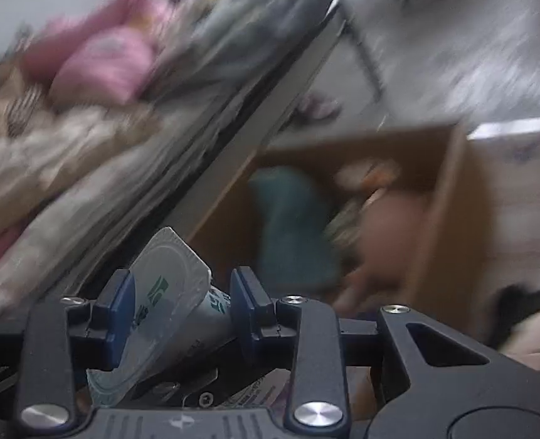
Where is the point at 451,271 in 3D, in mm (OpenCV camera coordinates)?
(144, 42, 348)

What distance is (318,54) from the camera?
4.358ft

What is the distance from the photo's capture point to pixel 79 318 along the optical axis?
93 mm

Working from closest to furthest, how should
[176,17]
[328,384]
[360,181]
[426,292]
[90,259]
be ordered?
[328,384]
[426,292]
[360,181]
[90,259]
[176,17]

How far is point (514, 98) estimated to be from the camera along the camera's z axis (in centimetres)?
117.4

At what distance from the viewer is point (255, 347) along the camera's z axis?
96 millimetres

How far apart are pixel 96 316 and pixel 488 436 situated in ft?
0.261

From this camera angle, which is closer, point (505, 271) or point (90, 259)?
point (505, 271)

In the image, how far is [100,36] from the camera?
1.103 m

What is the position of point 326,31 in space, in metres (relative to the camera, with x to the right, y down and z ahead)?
(0.188, -0.568, 1.354)

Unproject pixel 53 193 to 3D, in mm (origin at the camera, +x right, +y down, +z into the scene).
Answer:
(-384, -42, 773)

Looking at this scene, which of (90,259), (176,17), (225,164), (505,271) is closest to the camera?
(505,271)

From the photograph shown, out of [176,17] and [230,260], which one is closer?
[230,260]

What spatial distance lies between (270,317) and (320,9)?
3.971 feet

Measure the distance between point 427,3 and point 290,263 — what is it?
1.882 m

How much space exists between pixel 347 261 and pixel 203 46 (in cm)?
68.0

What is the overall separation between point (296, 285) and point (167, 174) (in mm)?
431

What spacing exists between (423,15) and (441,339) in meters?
2.090

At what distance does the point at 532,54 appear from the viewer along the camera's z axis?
4.110 feet

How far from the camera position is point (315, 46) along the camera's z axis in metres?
1.305

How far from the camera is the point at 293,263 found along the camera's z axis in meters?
0.510

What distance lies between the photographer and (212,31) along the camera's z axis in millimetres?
1013

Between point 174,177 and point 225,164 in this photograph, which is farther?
point 225,164
